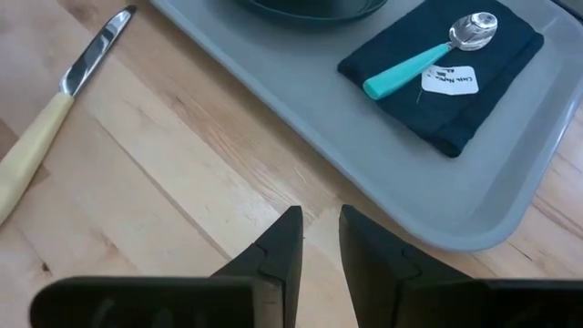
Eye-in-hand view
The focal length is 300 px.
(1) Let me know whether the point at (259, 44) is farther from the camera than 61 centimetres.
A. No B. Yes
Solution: A.
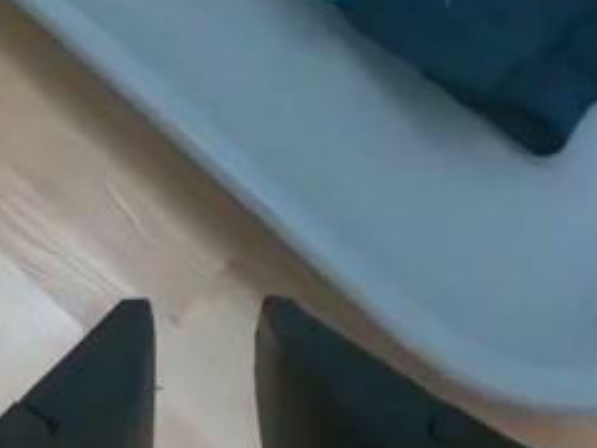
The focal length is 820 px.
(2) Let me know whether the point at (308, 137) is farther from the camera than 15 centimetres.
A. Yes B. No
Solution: A.
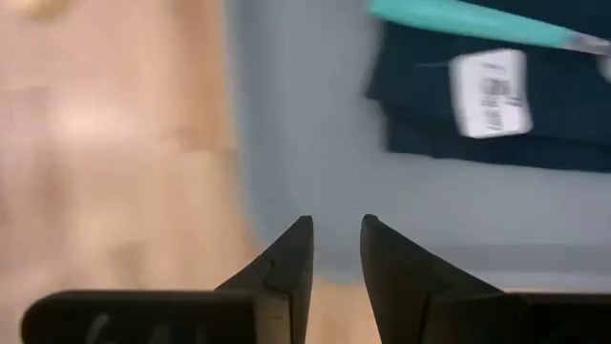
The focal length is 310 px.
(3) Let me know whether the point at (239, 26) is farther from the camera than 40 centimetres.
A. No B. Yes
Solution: A.
